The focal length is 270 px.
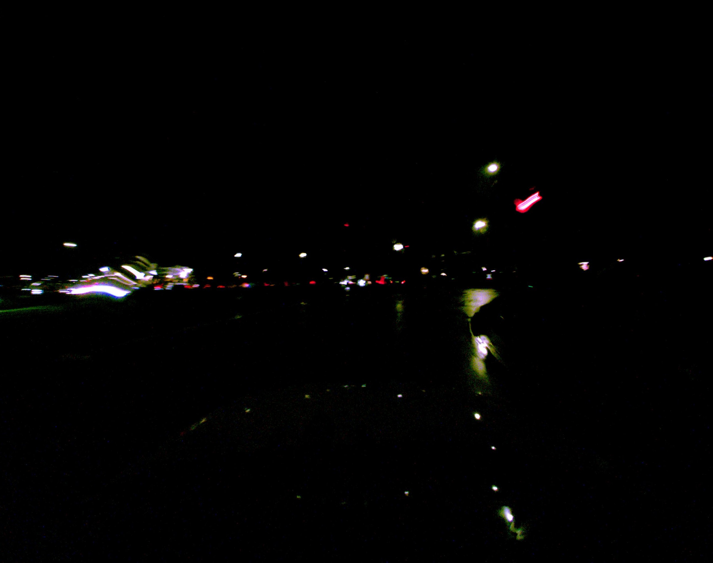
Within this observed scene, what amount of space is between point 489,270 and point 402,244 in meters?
15.4

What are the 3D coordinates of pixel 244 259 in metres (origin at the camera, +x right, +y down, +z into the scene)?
(-12.00, -2.07, 27.29)

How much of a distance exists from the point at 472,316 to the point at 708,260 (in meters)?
6.42

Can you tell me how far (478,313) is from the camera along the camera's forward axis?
32.2 feet

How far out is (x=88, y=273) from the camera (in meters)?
35.2

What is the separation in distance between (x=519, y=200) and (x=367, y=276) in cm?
4070

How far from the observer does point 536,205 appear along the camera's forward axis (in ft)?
15.8

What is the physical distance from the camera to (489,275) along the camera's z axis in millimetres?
45457

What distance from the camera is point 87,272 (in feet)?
115

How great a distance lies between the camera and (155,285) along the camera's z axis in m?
57.7

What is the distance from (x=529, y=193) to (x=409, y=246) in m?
41.0

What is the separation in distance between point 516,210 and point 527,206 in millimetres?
186

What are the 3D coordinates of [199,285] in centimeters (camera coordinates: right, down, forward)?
(-3899, 127, 6423)

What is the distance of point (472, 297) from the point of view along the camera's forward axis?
18115 mm

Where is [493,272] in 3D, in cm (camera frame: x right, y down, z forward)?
(2242, -127, 4525)

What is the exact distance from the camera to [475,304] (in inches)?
569

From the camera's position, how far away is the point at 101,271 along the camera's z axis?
3596cm
